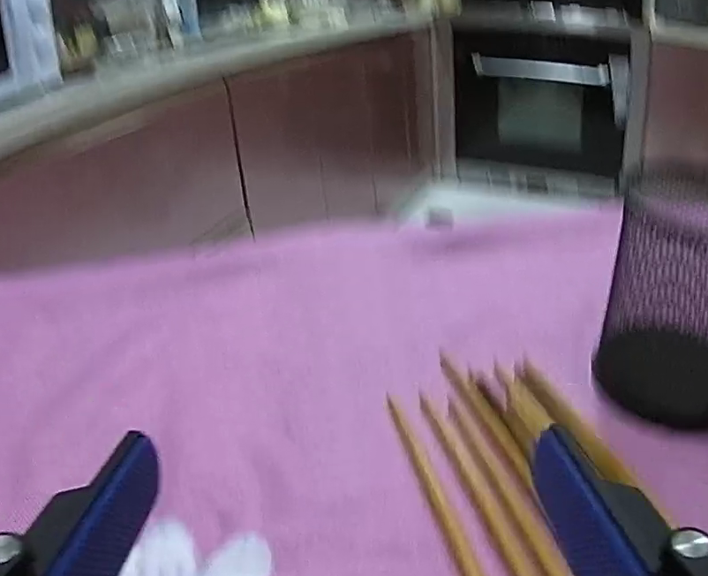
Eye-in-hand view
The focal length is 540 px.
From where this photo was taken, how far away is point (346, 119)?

154.1 cm

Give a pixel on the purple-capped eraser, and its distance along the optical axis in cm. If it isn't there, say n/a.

n/a

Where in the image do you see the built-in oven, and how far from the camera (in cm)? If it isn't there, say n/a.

(544, 105), 206.5 cm

